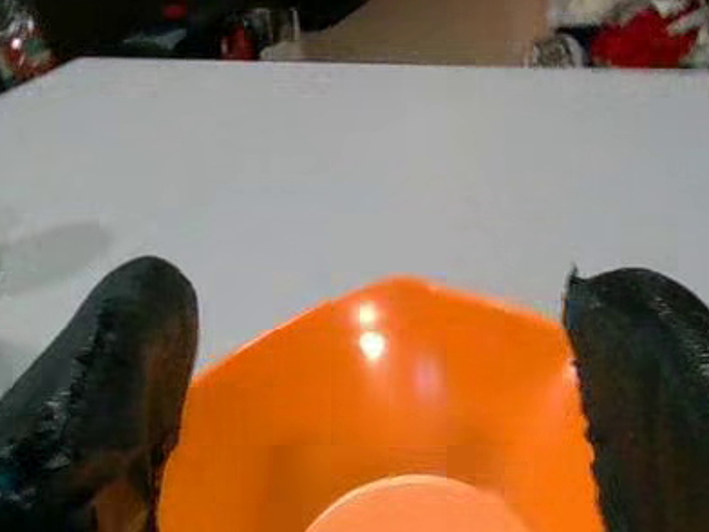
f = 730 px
whats closer to the camera the spot at x=141, y=286 or the spot at x=264, y=368 The spot at x=141, y=286.
The spot at x=114, y=84 and the spot at x=66, y=382: which one is nearer to the camera? The spot at x=66, y=382.
How far is the spot at x=583, y=364 from me, looking through this camera? No need to be exact. 10 cm.
